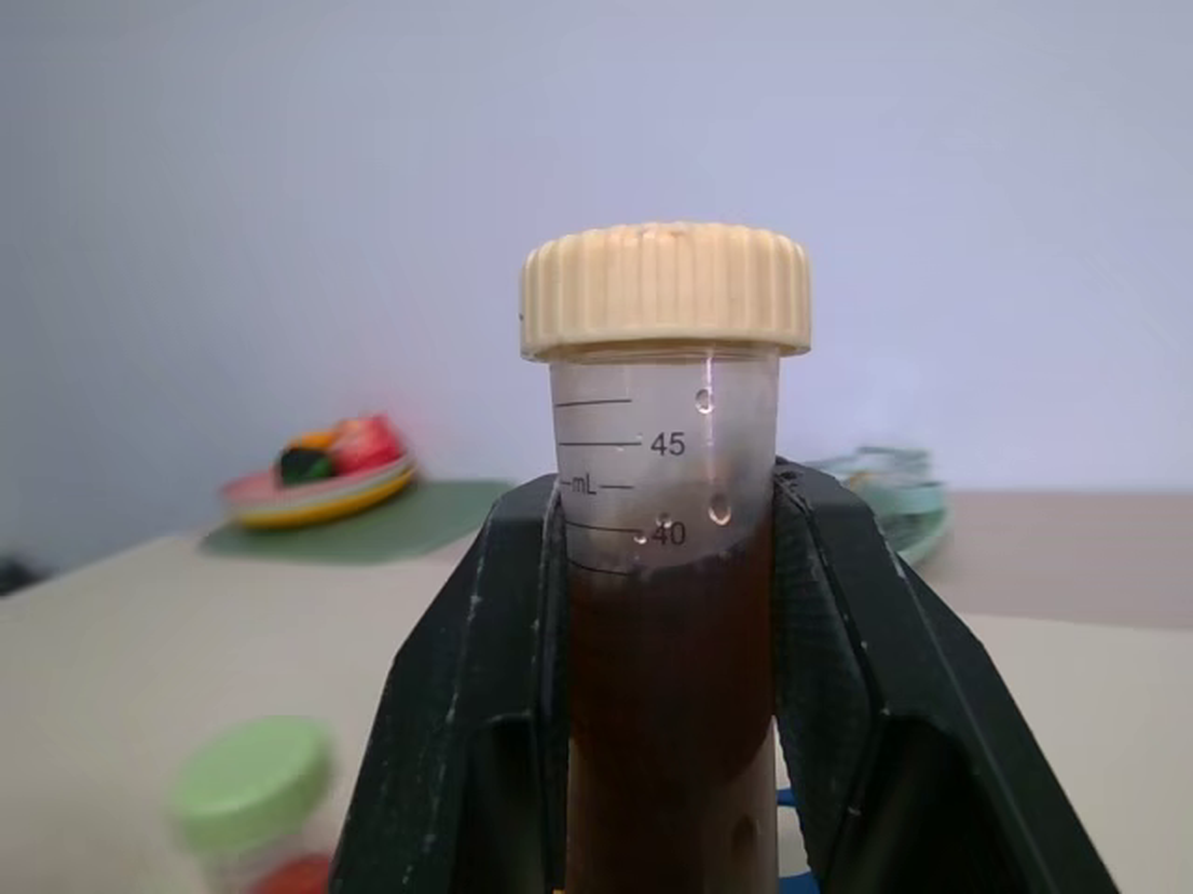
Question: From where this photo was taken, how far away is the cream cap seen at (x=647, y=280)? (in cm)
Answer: 7.3 cm

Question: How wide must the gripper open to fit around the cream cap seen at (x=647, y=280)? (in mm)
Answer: 11 mm

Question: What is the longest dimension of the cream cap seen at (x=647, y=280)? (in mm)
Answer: 31 mm

